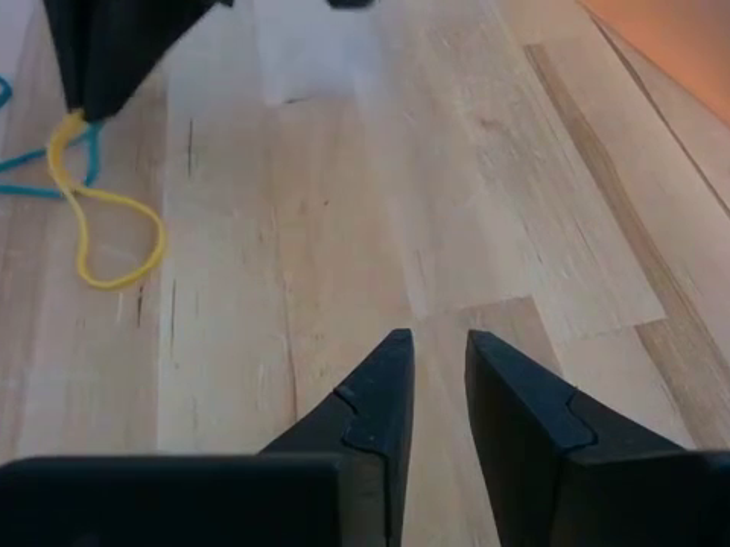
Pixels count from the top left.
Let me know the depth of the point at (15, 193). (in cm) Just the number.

22.4

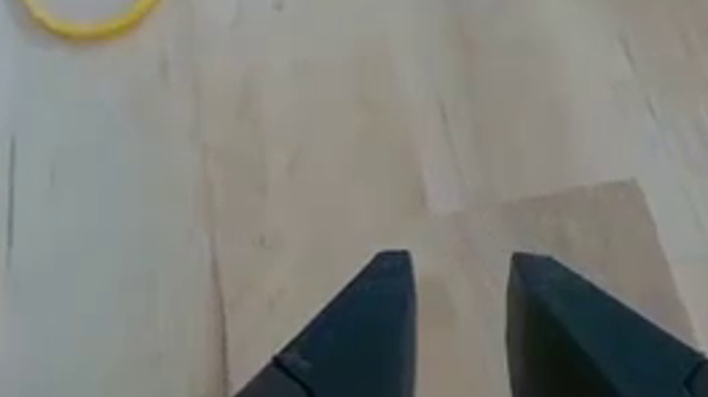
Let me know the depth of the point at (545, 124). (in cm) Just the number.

18.6

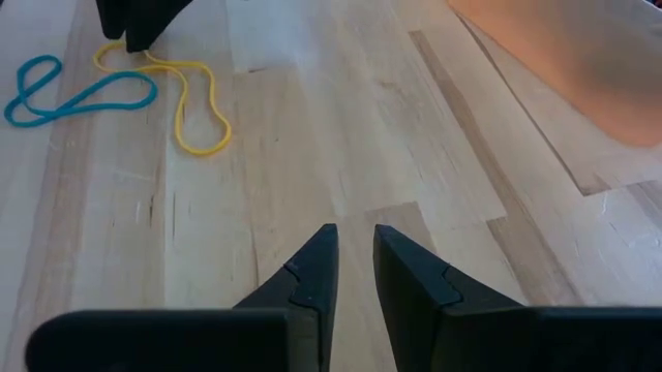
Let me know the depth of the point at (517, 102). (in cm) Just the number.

21.4

